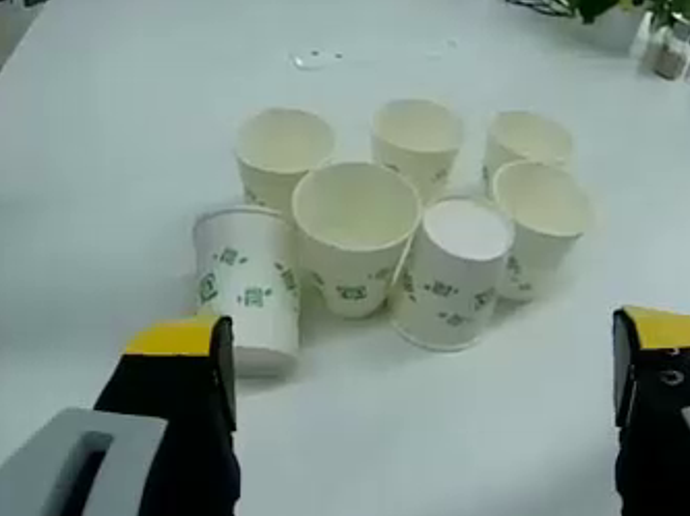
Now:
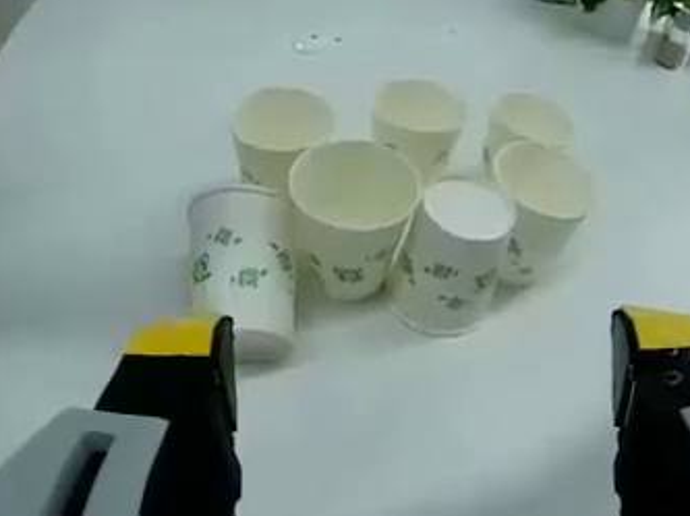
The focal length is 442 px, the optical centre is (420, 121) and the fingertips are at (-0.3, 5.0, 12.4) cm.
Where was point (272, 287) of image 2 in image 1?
[276, 305]
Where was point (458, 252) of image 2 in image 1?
[458, 271]
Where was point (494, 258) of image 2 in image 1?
[492, 276]
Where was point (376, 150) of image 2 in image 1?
[377, 171]
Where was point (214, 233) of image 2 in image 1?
[219, 253]
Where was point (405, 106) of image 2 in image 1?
[404, 127]
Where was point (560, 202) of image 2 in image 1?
[557, 220]
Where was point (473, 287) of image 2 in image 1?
[473, 304]
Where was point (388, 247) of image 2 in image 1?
[389, 266]
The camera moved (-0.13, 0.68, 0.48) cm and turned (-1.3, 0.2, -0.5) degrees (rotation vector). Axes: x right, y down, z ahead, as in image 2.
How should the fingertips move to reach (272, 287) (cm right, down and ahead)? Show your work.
Same point in image 1: (276, 305)
Lens distortion: too large to triangulate
Estimated depth ≈ 20.5 cm
Right of the camera ≈ -7.6 cm
Down from the camera ≈ 8.5 cm
Offset = (right, down, depth) - fingertips = (-7.6, 8.5, 20.5) - (-0.3, 5.0, 12.4) = (-7.3, 3.5, 8.1) cm
Between the fingers? no
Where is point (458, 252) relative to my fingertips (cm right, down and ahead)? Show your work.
Same point in image 1: (458, 271)
Lens distortion: small
Without the rotation = (458, 271) rotated by (1.3, -0.2, 0.5) degrees = (455, 260)
Shift in y = 260 - 252 = 8 px, too small to triangulate
Estimated depth ≈ 22.3 cm
Right of the camera ≈ 2.0 cm
Down from the camera ≈ 6.9 cm
Offset = (right, down, depth) - fingertips = (2.0, 6.9, 22.3) - (-0.3, 5.0, 12.4) = (2.3, 1.9, 9.9) cm
Between the fingers? no
